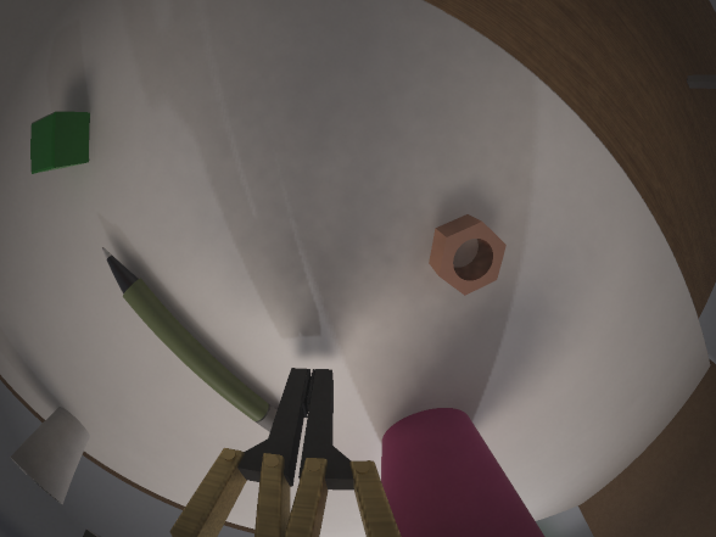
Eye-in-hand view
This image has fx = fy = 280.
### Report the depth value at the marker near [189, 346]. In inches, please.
approximately 4.5 inches

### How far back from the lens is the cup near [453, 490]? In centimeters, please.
approximately 9.3 centimeters

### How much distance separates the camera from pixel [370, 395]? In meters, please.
approximately 0.141 meters

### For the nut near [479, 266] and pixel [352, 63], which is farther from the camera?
the nut near [479, 266]

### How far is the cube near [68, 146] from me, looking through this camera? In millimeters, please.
approximately 69 millimeters

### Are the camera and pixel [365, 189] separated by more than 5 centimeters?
yes

